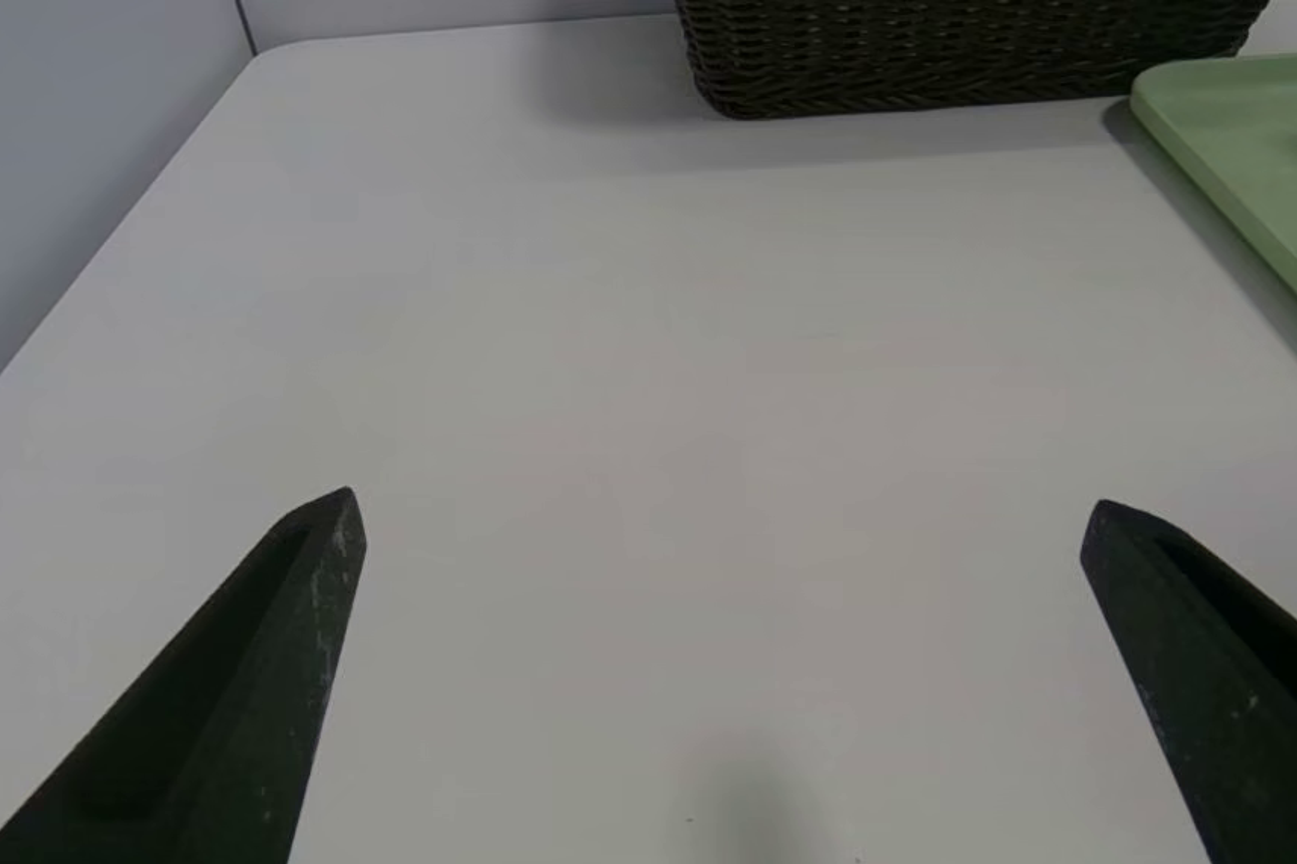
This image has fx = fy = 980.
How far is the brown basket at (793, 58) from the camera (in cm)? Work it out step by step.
Actual span ≈ 21.5 cm
Edges: (689, 59), (1184, 59)
Span in pixels = 1184 - 689 = 495 px
Depth = focal length × actual span / span in pixels = 980 × 21.5 / 495 = 42.6 cm
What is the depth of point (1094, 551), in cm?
12.0
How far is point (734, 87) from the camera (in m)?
0.425
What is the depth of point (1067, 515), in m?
0.249
